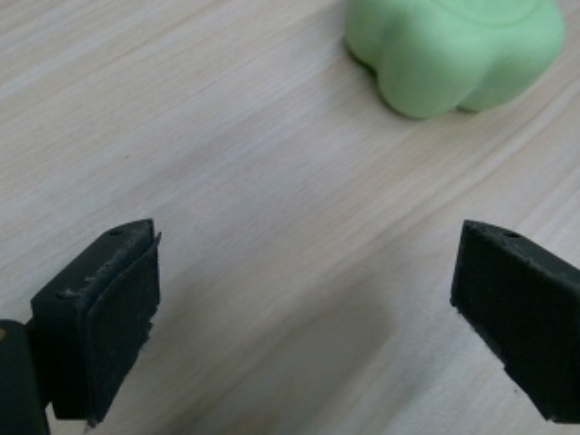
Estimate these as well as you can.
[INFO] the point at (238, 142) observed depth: 5.1 inches
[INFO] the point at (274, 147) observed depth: 5.2 inches
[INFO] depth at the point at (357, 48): 5.2 inches
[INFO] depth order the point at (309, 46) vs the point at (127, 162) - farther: the point at (309, 46)
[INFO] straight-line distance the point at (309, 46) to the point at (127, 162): 3.1 inches
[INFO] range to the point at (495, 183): 5.5 inches
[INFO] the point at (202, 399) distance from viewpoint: 4.2 inches
